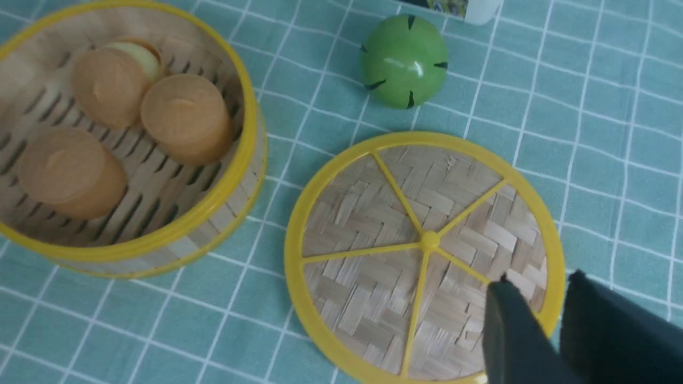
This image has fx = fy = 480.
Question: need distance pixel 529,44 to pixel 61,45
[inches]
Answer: 16.1 inches

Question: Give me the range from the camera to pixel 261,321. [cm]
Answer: 37.9 centimetres

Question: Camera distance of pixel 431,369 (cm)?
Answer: 34.8 centimetres

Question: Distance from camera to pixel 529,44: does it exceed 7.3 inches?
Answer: Yes

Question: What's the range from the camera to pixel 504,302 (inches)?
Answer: 4.2 inches

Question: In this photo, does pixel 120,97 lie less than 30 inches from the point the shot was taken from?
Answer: Yes

